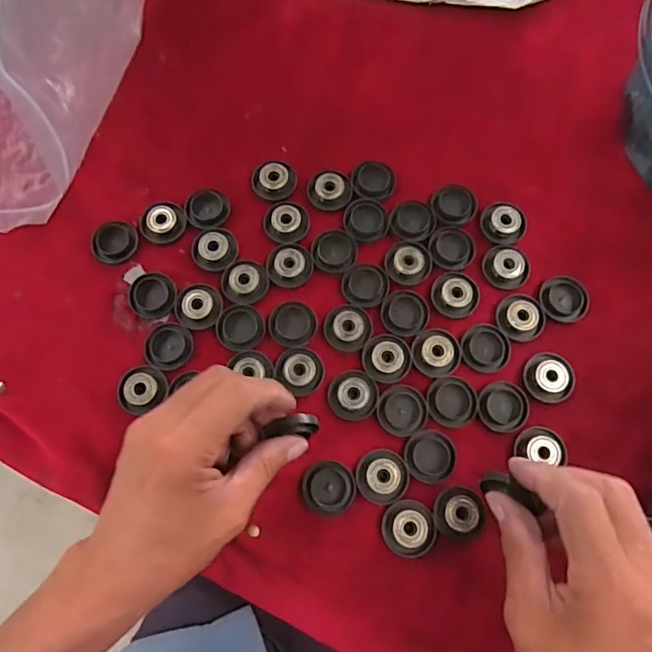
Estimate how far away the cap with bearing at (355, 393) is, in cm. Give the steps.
Endpoints: (327, 396), (378, 396)
Actual span ≈ 3.4 cm
Apparent span = 378 - 327 = 51 px
Focal length ≈ 520 px
Distance = focal length * actual span / apparent span = 520 * 3.4 / 51 = 34.7 cm
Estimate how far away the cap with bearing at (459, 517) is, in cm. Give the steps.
Endpoints: (459, 486), (459, 541)
Actual span ≈ 3.4 cm
Apparent span = 541 - 486 = 55 px
Distance = focal length * actual span / apparent span = 520 * 3.4 / 55 = 32.1 cm
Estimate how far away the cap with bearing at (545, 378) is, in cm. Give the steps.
Endpoints: (522, 378), (575, 378)
Actual span ≈ 3.6 cm
Apparent span = 575 - 522 = 53 px
Distance = focal length * actual span / apparent span = 520 * 3.6 / 53 = 35.3 cm
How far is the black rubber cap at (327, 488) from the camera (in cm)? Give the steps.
Endpoints: (300, 488), (355, 488)
Actual span ≈ 3.5 cm
Apparent span = 355 - 300 = 55 px
Distance = focal length * actual span / apparent span = 520 * 3.5 / 55 = 33.1 cm
